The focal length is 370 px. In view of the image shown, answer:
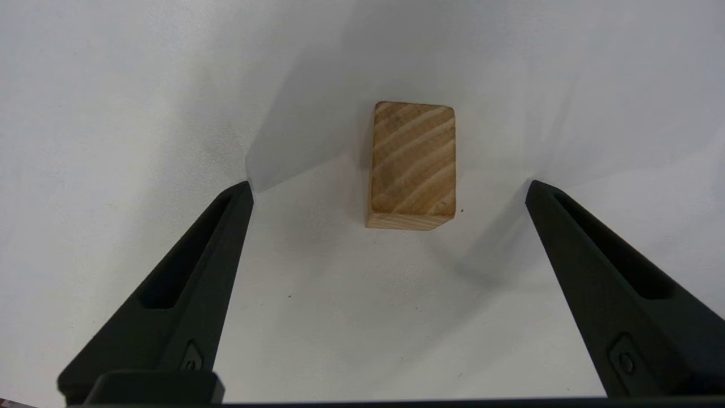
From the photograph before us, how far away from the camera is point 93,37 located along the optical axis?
0.103 m

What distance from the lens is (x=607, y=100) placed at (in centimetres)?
11.3

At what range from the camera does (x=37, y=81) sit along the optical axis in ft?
0.361

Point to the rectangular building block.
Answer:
(413, 161)

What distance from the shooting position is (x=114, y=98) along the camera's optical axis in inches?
4.44

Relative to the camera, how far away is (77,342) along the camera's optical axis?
181 mm

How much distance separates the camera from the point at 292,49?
0.343 ft

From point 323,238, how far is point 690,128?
0.130 m

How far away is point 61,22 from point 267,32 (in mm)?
57

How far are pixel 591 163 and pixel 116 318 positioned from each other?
14.2 cm

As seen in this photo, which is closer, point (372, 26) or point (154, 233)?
point (372, 26)

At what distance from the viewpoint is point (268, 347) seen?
18.3cm

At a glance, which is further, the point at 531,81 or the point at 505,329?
the point at 505,329

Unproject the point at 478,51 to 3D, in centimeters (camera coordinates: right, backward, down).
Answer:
(3.2, -10.5, -4.5)

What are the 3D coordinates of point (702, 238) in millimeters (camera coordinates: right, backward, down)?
(132, -143, 12)

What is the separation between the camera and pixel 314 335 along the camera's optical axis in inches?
6.97

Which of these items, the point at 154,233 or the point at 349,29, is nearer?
the point at 349,29

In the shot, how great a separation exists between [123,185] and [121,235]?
0.97 inches
